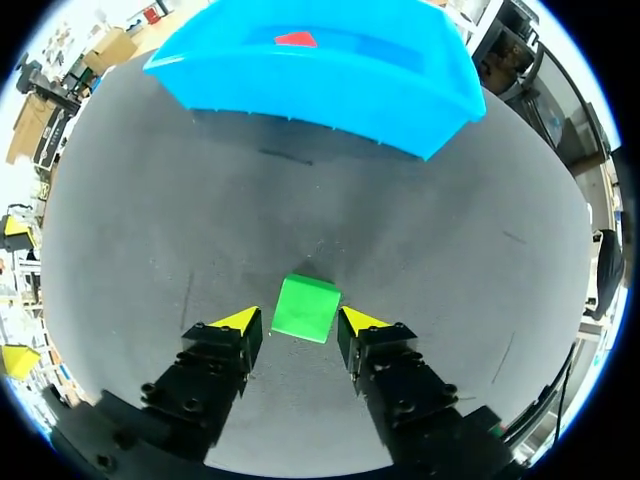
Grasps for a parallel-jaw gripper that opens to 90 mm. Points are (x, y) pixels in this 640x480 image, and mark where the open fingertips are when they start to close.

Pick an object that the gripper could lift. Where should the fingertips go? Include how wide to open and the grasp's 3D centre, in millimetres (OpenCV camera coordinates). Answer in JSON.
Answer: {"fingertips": [[266, 290], [351, 312]], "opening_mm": 51, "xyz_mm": [0, 40, 118]}

